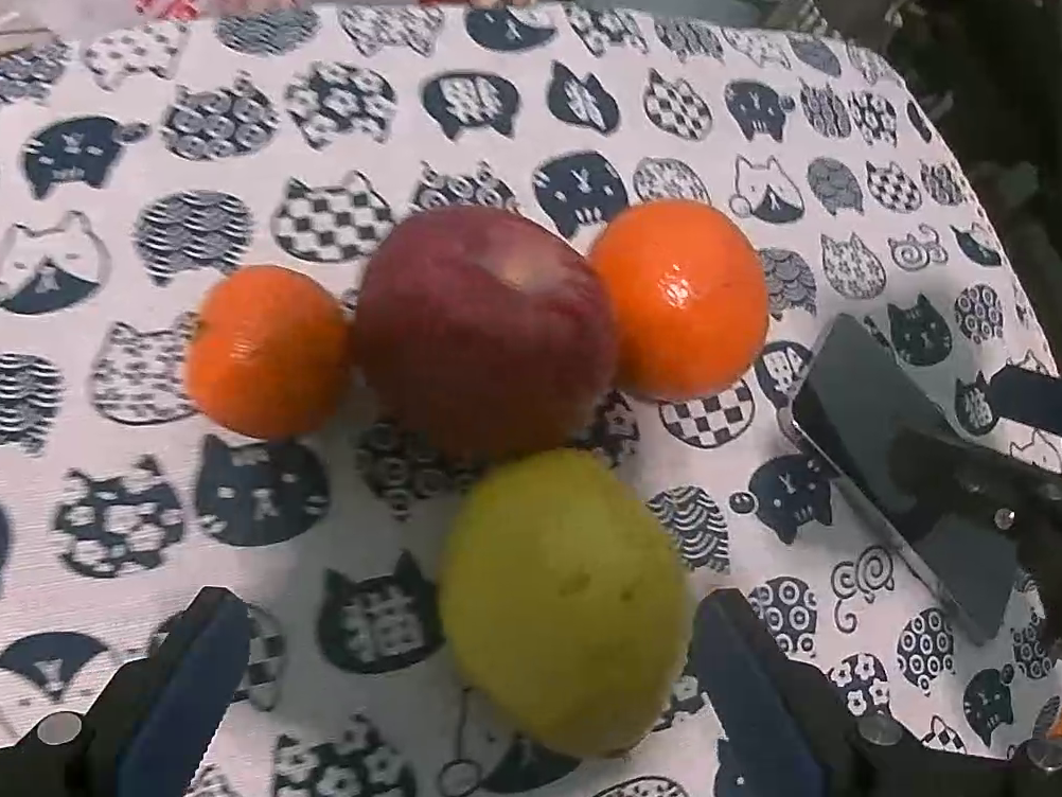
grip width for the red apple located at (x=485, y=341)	2.7 inches
